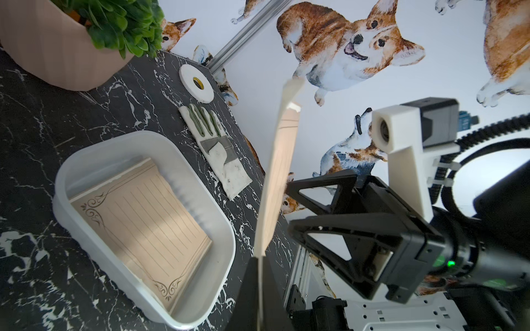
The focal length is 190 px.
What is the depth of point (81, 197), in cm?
22.3
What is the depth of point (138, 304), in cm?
22.5
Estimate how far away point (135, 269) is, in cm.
23.6
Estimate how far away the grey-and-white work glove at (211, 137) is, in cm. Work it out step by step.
Actual size ≈ 25.9 cm
Edge pixels: (192, 104), (241, 190)
Size in the image = √((241 - 192)² + (190 - 104)²) = 99 px
Depth = focal length · actual size / size in the image = 190 · 25.9 / 99 = 49.7 cm
